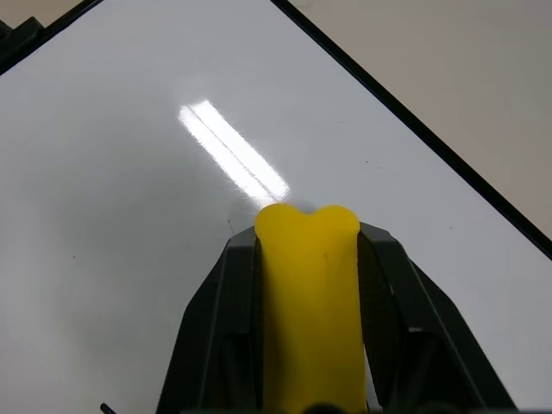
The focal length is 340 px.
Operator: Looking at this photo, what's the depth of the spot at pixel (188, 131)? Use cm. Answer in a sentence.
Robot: The spot at pixel (188, 131) appears at a camera distance of 11.7cm.
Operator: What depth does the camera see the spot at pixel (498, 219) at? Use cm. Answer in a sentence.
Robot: From where the picture was taken, the spot at pixel (498, 219) is about 10.6cm away.
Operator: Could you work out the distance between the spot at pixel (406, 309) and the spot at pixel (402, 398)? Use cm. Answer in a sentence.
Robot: The spot at pixel (406, 309) and the spot at pixel (402, 398) sit about 1.9cm from each other.
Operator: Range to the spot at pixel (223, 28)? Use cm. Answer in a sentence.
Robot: The spot at pixel (223, 28) appears at a camera distance of 12.0cm.
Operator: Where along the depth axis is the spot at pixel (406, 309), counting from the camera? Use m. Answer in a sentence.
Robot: The spot at pixel (406, 309) sits 0.063m from the camera.
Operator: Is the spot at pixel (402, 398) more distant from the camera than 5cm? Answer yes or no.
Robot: Yes.
